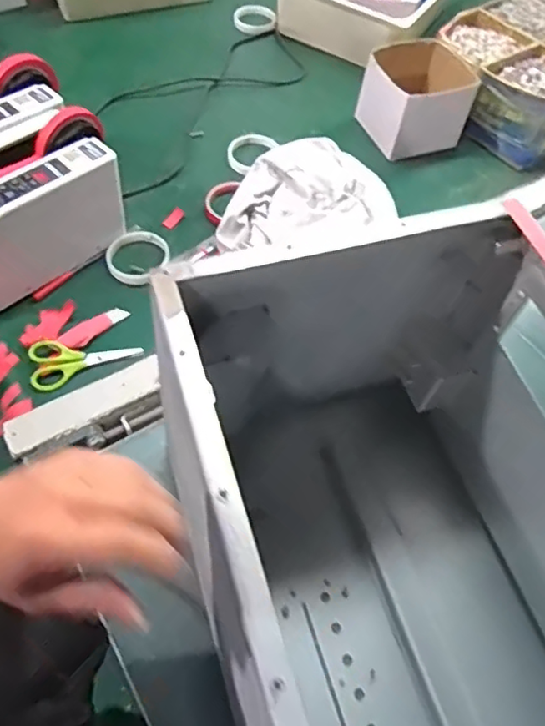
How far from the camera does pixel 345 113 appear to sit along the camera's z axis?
3.458 feet

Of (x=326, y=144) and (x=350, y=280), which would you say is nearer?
(x=350, y=280)

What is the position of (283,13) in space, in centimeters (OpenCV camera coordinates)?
(2.2, -66.8, 113.6)

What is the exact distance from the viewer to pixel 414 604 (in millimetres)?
647

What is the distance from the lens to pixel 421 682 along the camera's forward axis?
0.614 meters

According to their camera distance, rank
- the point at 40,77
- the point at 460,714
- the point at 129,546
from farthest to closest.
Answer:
1. the point at 40,77
2. the point at 460,714
3. the point at 129,546

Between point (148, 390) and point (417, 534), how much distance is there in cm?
32.9

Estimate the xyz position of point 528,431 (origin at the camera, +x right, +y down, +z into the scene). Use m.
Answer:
(0.226, 0.058, 0.582)

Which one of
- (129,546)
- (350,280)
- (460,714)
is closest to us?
(129,546)

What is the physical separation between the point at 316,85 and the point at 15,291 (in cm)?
67.2

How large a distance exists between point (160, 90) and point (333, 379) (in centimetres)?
65.7

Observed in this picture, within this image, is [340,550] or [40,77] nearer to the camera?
[340,550]

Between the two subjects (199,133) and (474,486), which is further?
(199,133)

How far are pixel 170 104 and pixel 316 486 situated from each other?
0.691 m

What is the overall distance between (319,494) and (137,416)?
0.721 ft

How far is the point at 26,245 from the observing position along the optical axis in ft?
2.378

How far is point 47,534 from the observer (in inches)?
11.21

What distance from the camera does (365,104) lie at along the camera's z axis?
3.250 ft

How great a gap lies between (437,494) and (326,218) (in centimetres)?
37.6

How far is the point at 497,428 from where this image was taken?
0.624 m

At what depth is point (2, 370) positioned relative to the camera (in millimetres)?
737

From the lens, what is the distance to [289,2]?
1.114m

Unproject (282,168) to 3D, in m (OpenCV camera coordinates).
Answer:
(0.014, -0.281, 0.880)
